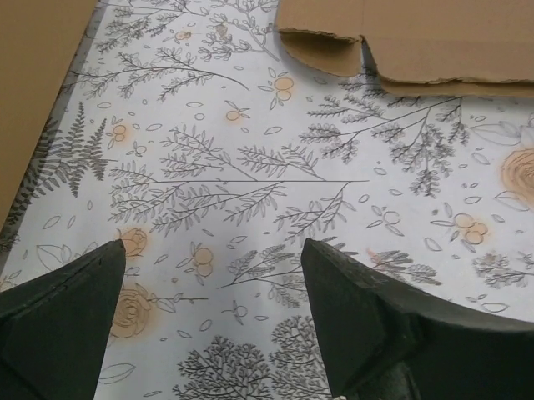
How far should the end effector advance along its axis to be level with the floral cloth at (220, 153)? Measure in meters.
About 0.089m
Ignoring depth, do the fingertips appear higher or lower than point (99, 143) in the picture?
Lower
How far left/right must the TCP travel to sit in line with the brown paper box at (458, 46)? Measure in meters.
0.154m right
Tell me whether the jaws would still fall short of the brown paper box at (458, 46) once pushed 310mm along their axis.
No
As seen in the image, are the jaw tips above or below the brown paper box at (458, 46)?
Below
